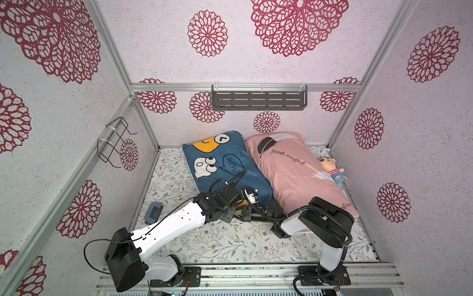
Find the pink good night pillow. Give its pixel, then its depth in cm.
(295, 176), 91.2 cm
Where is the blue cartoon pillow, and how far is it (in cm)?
(212, 162), 106.7 cm
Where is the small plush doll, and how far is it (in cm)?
(337, 175), 98.1 cm
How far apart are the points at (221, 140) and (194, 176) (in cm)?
28.6
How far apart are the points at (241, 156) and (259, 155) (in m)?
0.102
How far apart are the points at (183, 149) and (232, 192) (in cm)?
70.9
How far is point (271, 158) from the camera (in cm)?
98.8
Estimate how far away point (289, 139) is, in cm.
108.0
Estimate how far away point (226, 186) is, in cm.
61.5
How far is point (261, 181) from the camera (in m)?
0.970
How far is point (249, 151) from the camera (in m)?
1.160
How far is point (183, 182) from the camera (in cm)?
105.9
